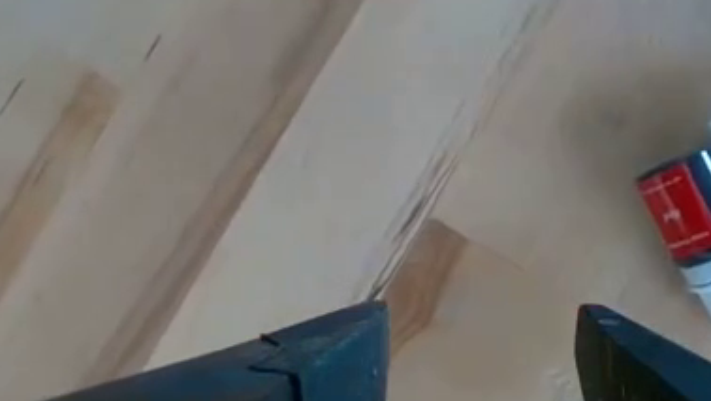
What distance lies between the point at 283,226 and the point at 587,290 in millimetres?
80

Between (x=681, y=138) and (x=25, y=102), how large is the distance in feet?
0.579

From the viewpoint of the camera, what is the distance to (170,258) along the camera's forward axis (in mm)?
169

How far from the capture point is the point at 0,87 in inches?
7.26

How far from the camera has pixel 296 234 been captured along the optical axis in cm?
16.3

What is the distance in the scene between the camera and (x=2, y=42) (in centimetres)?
18.6

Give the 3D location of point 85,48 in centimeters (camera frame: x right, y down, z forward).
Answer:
(-7.3, -4.2, 18.0)

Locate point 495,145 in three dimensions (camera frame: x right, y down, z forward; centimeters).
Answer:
(3.6, -1.4, 15.4)

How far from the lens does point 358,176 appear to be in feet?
0.528

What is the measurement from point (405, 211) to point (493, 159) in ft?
0.087

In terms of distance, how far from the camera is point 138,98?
17.6cm

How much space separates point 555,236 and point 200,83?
0.337 ft

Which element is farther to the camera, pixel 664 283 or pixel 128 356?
pixel 128 356

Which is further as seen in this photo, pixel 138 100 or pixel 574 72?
pixel 138 100

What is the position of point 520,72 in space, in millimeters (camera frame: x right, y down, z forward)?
(43, -33, 155)

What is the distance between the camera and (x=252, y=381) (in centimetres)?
6.4

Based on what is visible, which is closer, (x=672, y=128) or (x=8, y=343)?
(x=672, y=128)

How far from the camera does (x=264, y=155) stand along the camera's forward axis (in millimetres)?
167

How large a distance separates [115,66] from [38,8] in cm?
2.9

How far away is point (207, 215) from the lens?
0.168 m

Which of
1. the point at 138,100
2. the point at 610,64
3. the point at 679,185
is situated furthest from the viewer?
the point at 138,100

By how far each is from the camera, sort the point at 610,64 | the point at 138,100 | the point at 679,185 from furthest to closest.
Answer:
the point at 138,100, the point at 610,64, the point at 679,185
